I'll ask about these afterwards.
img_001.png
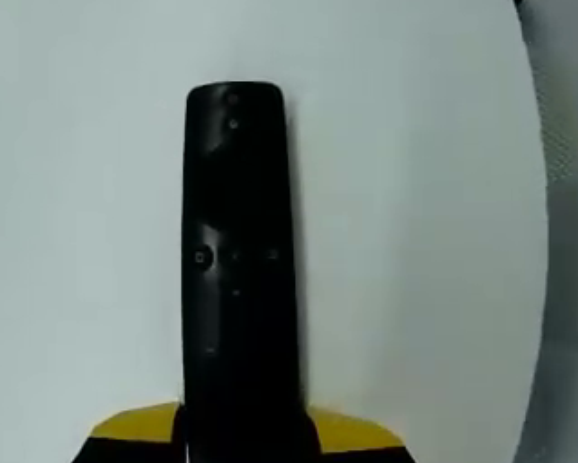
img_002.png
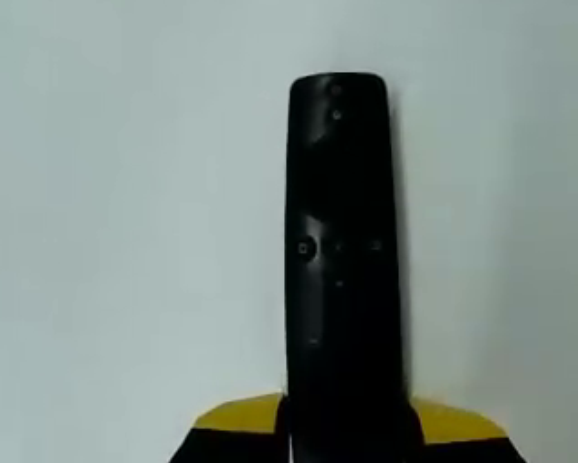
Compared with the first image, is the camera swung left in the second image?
yes
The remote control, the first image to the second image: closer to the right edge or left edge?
right edge
